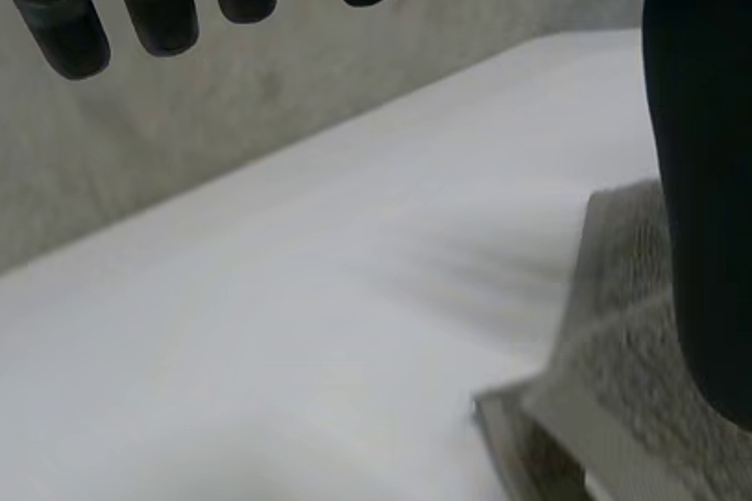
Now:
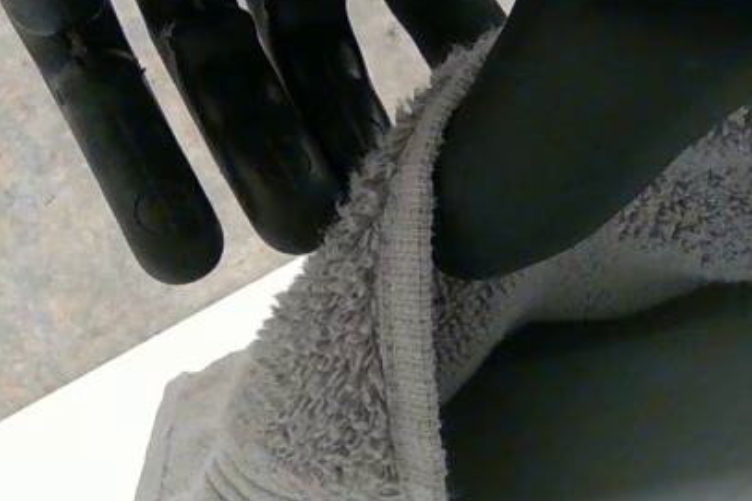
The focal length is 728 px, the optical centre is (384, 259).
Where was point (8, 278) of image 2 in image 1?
out of view
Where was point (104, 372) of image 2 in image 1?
out of view
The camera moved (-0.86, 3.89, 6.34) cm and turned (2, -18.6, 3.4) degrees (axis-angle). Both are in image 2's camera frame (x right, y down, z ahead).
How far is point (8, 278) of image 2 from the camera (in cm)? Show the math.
In image 1: out of view, so can't triangulate
Depth ~ 62.8 cm
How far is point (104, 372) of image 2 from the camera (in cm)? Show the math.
In image 1: out of view, so can't triangulate
Depth ~ 63.8 cm
